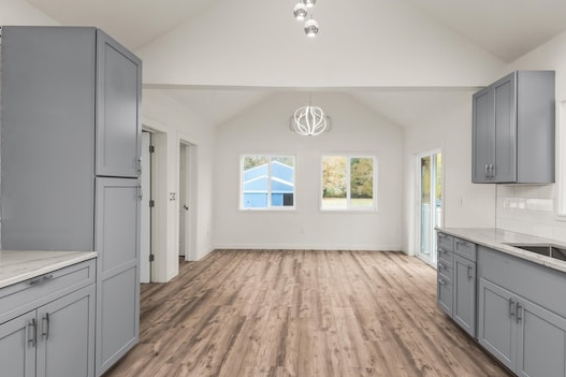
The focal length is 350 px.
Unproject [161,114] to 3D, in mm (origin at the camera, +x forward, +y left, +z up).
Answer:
(4805, 1637, 1008)

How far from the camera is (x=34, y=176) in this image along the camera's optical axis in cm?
231

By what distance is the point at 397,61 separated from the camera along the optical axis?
3610 millimetres

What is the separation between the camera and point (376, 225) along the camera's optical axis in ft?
23.9

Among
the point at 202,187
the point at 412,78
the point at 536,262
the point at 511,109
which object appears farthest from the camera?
the point at 202,187

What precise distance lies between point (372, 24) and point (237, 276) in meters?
3.87

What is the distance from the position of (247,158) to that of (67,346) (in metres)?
5.80

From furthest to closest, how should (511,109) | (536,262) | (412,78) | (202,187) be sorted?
(202,187), (412,78), (511,109), (536,262)

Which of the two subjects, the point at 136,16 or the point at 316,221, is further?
the point at 316,221

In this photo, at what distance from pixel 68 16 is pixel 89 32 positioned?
976 millimetres

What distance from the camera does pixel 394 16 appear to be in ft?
11.9

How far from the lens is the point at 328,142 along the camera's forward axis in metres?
7.35

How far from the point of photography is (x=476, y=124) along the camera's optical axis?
3.49m

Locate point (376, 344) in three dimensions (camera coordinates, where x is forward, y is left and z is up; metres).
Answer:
(2.95, -0.81, -1.35)

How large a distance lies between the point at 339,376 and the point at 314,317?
1126mm

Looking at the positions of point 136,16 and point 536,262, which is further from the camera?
point 136,16

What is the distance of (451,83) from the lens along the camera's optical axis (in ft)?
11.7

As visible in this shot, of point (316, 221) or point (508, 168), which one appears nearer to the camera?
point (508, 168)

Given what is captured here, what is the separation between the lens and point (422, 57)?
142 inches

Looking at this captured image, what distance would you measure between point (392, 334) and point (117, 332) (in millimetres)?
2293

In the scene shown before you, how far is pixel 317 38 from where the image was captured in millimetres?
3657

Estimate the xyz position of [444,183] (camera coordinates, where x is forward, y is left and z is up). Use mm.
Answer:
(5058, -2436, 81)

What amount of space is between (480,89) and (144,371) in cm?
405
